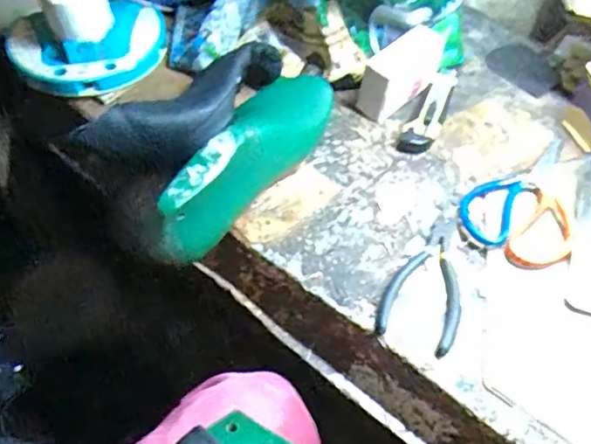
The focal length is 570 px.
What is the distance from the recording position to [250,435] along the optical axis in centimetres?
41.4

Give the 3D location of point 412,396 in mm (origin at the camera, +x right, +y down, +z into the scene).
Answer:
(100, 149, 490)

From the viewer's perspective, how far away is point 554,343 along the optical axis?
0.481 meters

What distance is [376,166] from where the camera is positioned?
2.029 ft

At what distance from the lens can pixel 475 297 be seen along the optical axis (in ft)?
1.656

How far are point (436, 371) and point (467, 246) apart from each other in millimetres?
136

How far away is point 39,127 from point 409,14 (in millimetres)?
472

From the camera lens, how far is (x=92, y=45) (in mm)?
665

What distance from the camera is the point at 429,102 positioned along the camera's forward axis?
66.6 cm

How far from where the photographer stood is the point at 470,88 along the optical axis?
2.300ft

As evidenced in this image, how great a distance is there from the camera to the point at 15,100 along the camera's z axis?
2.314ft

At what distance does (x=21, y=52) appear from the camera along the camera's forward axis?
674 millimetres

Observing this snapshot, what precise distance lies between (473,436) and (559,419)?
0.067m

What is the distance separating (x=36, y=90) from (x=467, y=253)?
0.516 m

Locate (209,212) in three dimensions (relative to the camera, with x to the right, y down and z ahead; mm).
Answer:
(-74, -8, 497)

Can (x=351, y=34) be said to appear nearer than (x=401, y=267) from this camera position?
No

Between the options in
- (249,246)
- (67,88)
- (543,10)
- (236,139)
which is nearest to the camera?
(236,139)

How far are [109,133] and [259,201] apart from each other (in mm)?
156

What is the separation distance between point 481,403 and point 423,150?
287 mm

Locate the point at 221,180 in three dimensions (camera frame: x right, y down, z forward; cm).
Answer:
(-6.3, -3.5, 48.9)

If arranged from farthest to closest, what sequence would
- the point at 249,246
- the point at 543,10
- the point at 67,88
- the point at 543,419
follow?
1. the point at 543,10
2. the point at 67,88
3. the point at 249,246
4. the point at 543,419

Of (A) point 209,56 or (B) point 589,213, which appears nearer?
(B) point 589,213

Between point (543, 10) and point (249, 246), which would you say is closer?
point (249, 246)
